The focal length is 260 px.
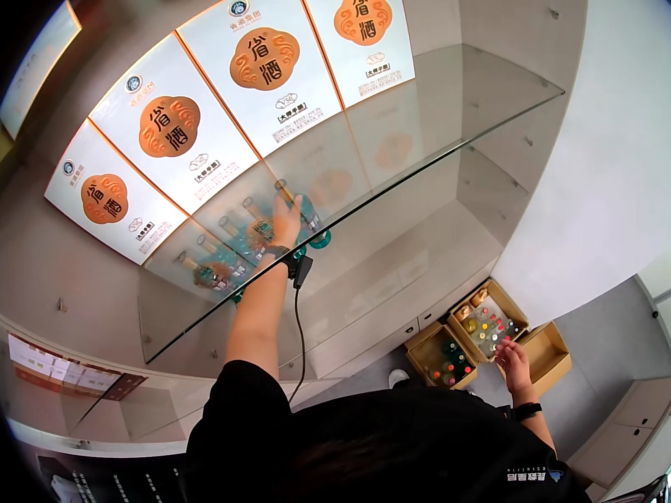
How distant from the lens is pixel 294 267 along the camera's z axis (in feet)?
1.785

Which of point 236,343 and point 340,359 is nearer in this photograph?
point 236,343

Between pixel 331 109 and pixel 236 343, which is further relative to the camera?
pixel 331 109

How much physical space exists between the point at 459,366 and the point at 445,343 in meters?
0.176

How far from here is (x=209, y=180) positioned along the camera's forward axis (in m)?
0.401

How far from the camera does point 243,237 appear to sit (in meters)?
0.630

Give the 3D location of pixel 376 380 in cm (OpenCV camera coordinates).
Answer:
(23.7, 80.1, 145.1)

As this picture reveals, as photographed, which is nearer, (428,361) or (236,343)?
(236,343)

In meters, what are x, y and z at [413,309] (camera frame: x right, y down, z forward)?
(0.324, 0.246, 1.026)

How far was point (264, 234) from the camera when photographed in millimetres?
564

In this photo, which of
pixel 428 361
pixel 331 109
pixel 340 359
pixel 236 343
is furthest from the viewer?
pixel 428 361

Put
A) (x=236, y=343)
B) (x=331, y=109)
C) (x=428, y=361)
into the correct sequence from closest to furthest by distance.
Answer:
1. (x=236, y=343)
2. (x=331, y=109)
3. (x=428, y=361)

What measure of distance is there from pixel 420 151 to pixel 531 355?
1476 millimetres

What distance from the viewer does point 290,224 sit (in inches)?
22.91

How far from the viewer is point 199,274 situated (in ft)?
2.051

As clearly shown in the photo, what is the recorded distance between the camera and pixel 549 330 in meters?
1.134

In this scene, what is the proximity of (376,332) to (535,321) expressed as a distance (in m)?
0.997

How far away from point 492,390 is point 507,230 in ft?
3.309

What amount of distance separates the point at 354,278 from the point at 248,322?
0.657 m

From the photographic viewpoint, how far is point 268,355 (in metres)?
0.362

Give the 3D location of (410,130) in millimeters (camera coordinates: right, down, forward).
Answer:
(170, -287, 540)

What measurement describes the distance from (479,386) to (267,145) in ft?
5.186

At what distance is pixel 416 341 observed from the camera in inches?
53.20
